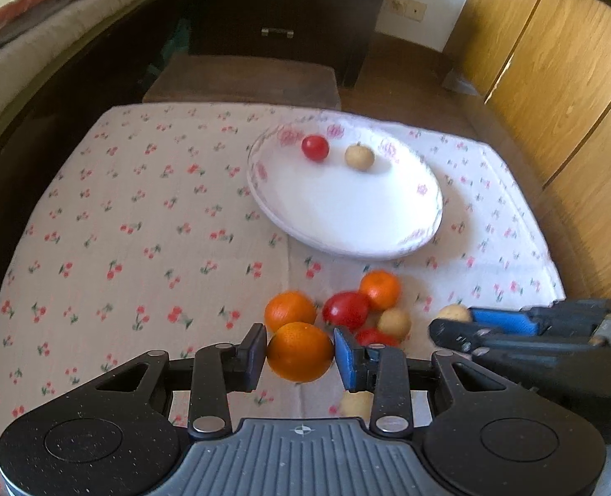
From the viewpoint of this photo, the surface at (51, 363) is 16.1 cm away.
From the viewpoint of this photo, the surface at (239, 59) is 44.4 cm away.
From the viewpoint of this photo, the surface at (381, 269) is 26.4 cm away.
From the viewpoint of this photo, the surface at (143, 114) is 33.7 cm away.
From the viewpoint of this photo, the surface at (323, 467) is 4.6 cm away.
From the viewpoint of this photo, the surface at (404, 398) is 6.9 cm away.
Relative to the camera, the surface at (76, 214) sits at a depth of 23.4 cm.
The segment joining the surface at (51, 363) and the surface at (143, 114) has a length of 31.3 cm.
